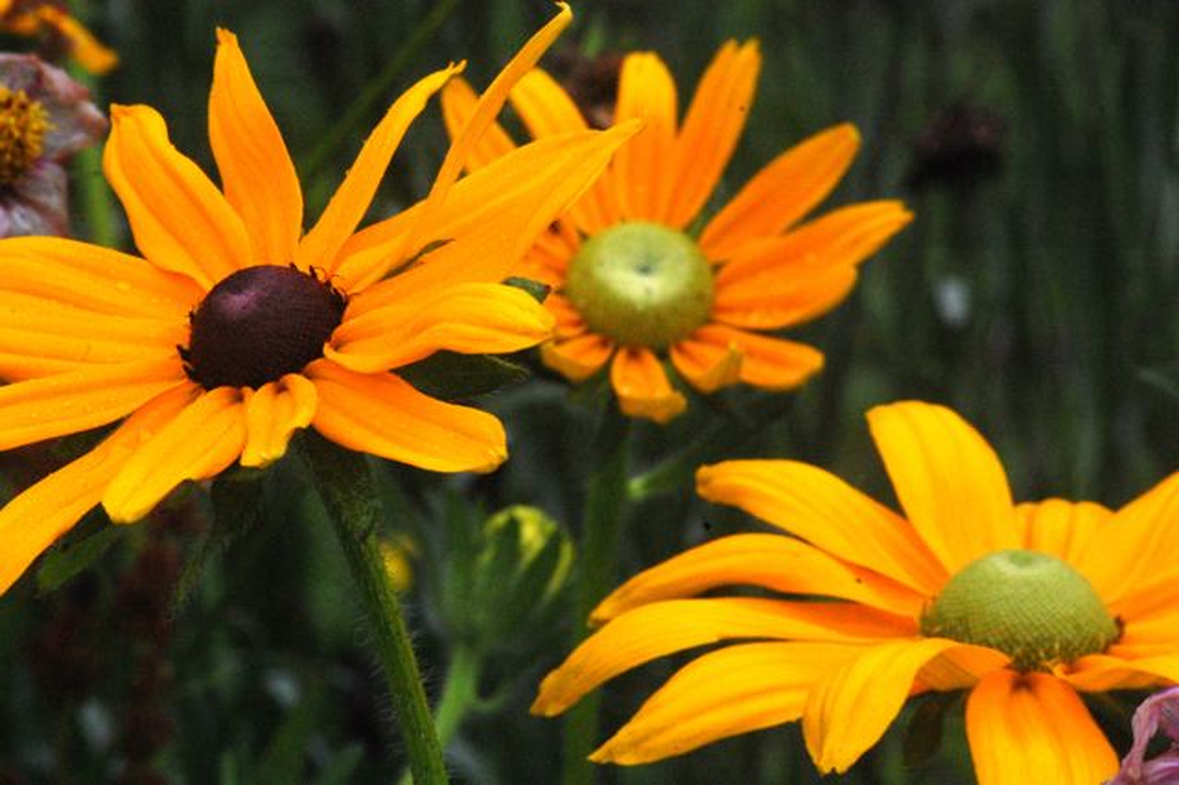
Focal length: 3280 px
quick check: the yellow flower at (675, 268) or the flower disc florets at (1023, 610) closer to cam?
the flower disc florets
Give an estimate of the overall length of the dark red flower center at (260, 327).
0.018 meters
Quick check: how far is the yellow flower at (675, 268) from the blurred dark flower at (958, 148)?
0.146 meters
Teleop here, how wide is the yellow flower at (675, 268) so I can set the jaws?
0.065 meters
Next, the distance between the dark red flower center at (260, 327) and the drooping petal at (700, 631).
0.060 meters
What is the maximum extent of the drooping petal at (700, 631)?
0.042 meters
